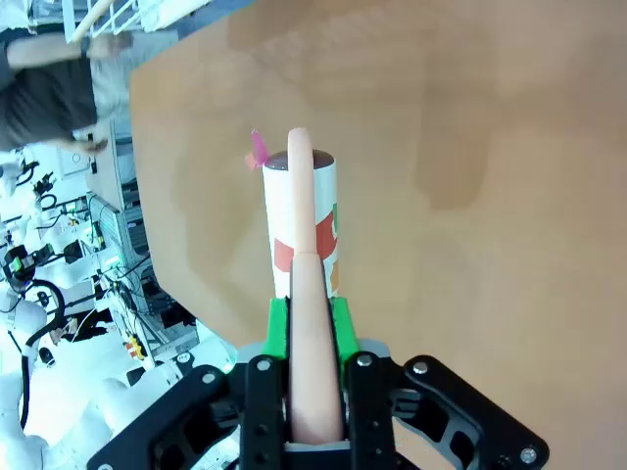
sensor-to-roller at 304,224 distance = 18.7 centimetres
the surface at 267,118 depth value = 44.3 centimetres
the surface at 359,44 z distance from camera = 31.4 centimetres
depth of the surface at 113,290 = 209.5 centimetres
